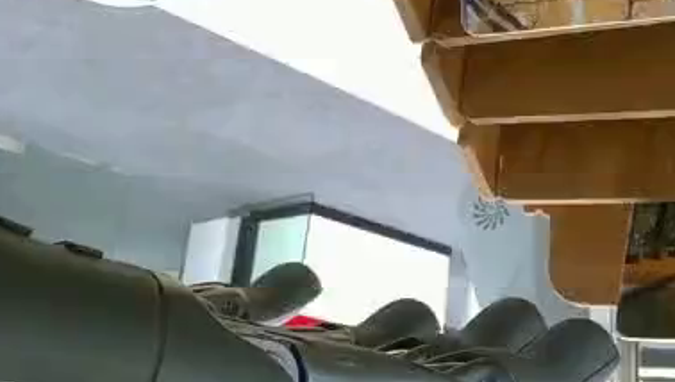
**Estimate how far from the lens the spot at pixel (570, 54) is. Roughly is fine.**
Close to 7 inches.

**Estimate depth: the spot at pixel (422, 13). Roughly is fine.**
6 inches or so.

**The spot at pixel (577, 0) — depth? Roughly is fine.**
5 inches.

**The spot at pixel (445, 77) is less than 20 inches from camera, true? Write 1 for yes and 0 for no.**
1

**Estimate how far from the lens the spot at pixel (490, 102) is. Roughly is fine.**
Its depth is about 7 inches.

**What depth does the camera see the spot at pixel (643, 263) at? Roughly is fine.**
Approximately 7 inches.

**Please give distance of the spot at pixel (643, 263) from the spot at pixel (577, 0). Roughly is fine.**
That's roughly 3 inches.

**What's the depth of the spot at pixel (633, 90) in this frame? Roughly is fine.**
6 inches or so.

